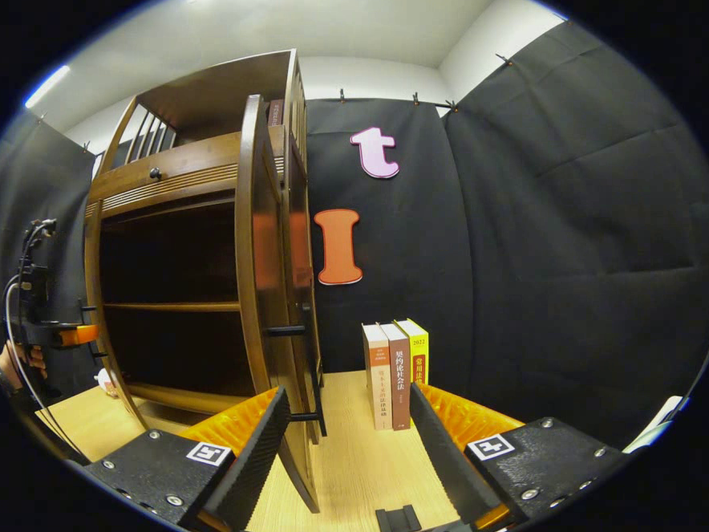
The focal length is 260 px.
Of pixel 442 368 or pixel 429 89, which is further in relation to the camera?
pixel 429 89

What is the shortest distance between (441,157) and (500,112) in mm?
388

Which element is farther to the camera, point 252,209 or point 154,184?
point 154,184

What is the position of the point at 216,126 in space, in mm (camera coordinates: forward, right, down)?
(821, -574, -676)

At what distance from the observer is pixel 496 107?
0.744m

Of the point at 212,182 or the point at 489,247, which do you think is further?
the point at 489,247

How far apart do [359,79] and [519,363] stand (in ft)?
7.646

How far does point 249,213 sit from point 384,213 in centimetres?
92.1

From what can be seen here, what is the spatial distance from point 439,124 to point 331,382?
4.595ft

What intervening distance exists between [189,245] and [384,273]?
74.8 cm

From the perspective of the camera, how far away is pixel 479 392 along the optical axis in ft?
3.049

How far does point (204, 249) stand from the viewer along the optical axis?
77.4 cm

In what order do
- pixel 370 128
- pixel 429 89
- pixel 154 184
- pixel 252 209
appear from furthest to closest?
1. pixel 429 89
2. pixel 370 128
3. pixel 154 184
4. pixel 252 209

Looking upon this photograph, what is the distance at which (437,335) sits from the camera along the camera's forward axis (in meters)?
1.004

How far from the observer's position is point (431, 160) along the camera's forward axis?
104.7 centimetres

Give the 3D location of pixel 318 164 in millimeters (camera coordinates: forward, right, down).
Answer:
(1014, -153, -491)

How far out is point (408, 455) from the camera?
0.386 meters

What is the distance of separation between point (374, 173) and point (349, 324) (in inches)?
28.22

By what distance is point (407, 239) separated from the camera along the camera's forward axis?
1023 millimetres

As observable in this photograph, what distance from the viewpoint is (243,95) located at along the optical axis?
0.679 meters

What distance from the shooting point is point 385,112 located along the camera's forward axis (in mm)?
1066

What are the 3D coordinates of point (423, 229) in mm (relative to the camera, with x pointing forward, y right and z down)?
(1026, 288, -169)

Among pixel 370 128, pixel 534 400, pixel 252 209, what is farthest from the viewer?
pixel 370 128
